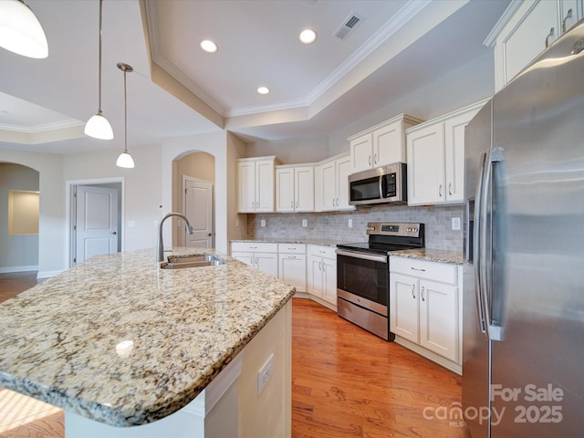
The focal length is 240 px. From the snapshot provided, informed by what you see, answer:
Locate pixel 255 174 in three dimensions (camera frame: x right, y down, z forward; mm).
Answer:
(-619, -760, 4059)

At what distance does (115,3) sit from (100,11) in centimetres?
11

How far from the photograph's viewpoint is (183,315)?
0.74 m

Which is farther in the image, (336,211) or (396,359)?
(336,211)

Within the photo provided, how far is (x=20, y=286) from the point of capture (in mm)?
4562

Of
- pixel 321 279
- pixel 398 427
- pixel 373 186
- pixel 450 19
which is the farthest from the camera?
pixel 321 279

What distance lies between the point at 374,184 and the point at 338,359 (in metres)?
1.84

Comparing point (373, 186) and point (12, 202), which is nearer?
point (373, 186)

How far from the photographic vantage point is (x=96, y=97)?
9.14 feet

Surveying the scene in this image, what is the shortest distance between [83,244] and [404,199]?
6363mm

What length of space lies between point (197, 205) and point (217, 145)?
151cm

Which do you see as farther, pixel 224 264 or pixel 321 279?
pixel 321 279

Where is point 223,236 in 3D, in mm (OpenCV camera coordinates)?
(-1124, 290, 3854)

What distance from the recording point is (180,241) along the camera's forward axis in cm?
436

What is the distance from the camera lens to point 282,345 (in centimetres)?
105

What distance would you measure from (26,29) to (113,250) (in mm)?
5827

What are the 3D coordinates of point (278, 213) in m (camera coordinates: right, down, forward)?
(-0.24, -0.09, 4.35)

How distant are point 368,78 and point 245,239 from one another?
3014 mm

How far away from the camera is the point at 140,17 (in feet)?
5.69

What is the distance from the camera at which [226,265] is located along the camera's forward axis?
5.09 ft

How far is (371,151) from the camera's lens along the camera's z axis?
280 cm

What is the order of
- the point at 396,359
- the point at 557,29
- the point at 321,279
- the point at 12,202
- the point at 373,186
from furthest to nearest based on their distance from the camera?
1. the point at 12,202
2. the point at 321,279
3. the point at 373,186
4. the point at 396,359
5. the point at 557,29

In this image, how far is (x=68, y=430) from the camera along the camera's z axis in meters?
0.83
